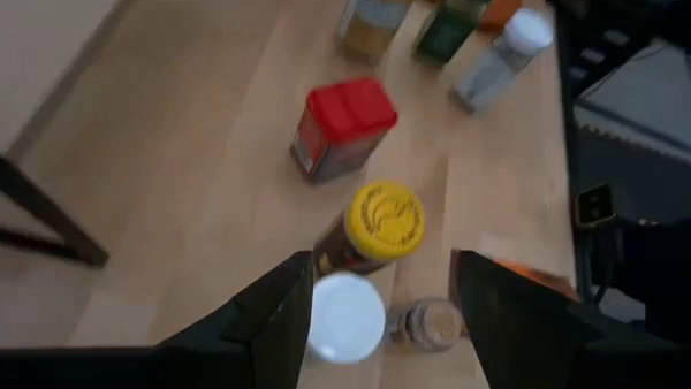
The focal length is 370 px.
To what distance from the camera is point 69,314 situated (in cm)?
24.6

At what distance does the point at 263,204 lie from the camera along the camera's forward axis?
0.32 m

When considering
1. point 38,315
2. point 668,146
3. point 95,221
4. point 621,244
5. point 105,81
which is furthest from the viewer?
point 668,146

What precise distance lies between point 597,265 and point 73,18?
1.557 feet

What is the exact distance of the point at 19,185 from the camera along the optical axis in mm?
153

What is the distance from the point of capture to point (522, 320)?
7.1cm

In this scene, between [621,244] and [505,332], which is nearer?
[505,332]

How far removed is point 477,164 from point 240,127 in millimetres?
250

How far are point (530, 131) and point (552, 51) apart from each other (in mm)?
171

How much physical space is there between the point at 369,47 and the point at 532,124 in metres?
0.23

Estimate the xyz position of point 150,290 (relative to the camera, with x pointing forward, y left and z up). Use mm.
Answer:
(265, 139, -68)

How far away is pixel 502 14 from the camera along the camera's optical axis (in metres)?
0.51

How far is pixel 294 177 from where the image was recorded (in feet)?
1.09

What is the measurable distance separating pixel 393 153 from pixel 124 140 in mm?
238

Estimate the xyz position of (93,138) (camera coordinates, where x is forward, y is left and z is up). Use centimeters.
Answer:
(29.7, 19.9, 4.4)

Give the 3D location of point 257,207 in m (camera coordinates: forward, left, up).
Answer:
(0.313, 0.073, -0.011)

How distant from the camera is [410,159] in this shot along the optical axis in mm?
381

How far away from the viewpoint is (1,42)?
15.5 centimetres

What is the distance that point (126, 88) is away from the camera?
321mm

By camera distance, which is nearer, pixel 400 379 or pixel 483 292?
pixel 483 292

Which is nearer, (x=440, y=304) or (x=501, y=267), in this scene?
(x=501, y=267)

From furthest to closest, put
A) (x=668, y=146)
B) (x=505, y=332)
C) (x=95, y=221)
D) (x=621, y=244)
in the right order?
(x=668, y=146), (x=621, y=244), (x=95, y=221), (x=505, y=332)

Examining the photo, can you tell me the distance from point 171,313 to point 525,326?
257 millimetres
